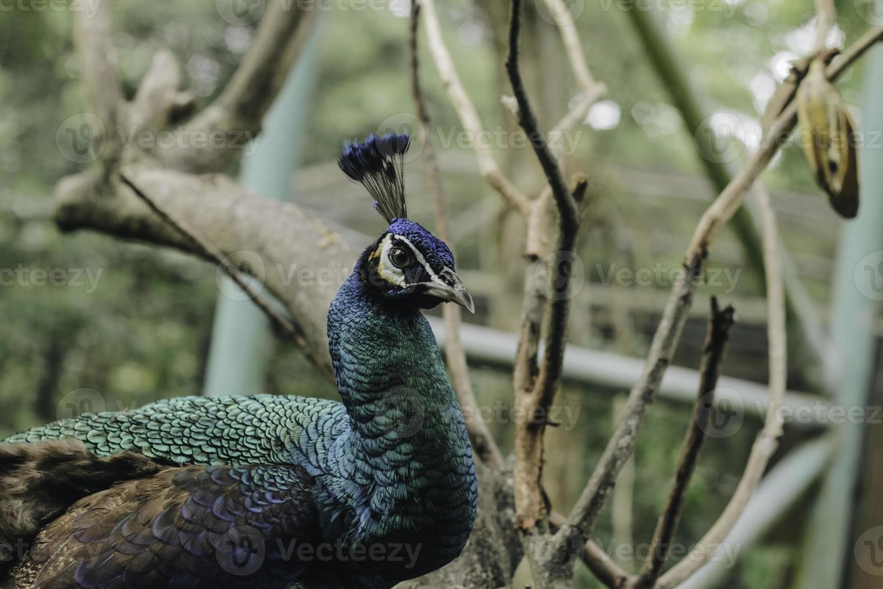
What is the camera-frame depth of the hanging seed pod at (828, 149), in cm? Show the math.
Edges: (816, 59), (843, 218)
True size across the line of sight ≈ 10.6 cm
Apparent size = √((843 − 816)² + (218 − 59)²) = 161 px
Focal length ≈ 2510 px
Distance = focal length × true size ÷ apparent size = 2510 × 10.6 ÷ 161 = 165.3 cm
